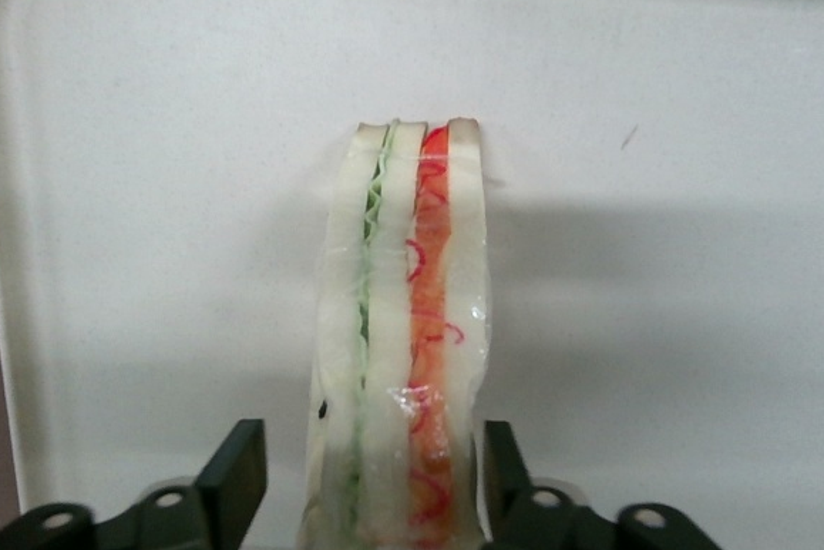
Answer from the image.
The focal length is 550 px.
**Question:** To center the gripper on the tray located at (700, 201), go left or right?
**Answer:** Right

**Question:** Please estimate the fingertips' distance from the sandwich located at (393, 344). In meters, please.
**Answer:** Roughly 0.037 meters

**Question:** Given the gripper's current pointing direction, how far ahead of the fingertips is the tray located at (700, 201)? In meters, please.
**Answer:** Roughly 0.060 meters

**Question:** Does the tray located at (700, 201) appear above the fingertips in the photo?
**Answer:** Yes

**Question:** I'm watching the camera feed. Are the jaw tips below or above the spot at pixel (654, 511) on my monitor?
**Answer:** Above

